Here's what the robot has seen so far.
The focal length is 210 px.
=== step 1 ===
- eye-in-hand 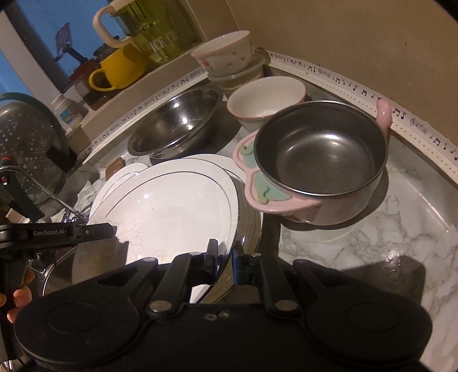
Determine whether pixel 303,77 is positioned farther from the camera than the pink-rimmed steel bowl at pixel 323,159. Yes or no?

Yes.

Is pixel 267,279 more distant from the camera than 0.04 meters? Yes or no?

Yes.

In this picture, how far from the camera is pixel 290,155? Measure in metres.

0.218 meters.

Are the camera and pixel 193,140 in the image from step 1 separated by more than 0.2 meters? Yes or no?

Yes.

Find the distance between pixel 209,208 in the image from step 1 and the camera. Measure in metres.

0.175 meters.

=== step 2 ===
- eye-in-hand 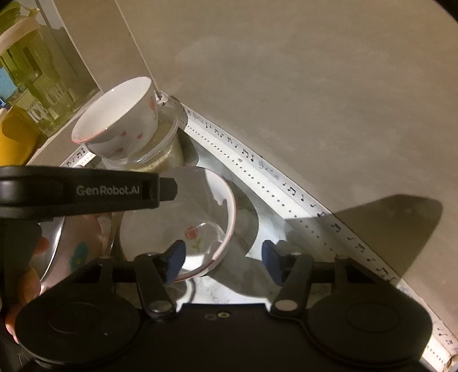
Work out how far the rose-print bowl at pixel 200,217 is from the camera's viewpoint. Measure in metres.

0.235 meters.

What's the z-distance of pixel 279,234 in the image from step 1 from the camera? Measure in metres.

0.210 meters.

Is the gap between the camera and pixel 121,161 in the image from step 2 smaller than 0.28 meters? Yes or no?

Yes.

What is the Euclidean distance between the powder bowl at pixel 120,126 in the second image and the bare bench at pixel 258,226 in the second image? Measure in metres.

0.170 meters.

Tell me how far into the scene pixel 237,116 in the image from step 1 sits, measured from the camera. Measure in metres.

0.256 meters.

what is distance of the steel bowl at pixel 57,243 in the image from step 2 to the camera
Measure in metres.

0.151 meters.

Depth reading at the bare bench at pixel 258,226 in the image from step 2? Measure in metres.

0.219 meters.

